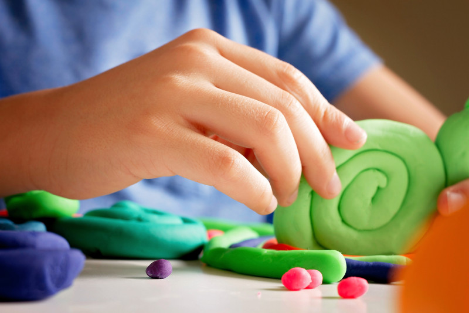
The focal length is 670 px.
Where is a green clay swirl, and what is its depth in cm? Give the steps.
Position in the image: (370, 196)
Edges: (292, 245), (438, 151)
Apparent span = sqrt((438 - 292)**2 + (245 - 151)**2) = 174 px
Real span ~ 7.4 cm
Distance = focal length * real span / apparent span = 670 * 7.4 / 174 = 28.5 cm
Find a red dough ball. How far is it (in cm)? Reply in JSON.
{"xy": [296, 279], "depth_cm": 22.4}
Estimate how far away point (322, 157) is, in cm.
27.6
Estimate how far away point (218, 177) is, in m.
0.254
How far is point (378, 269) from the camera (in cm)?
24.4
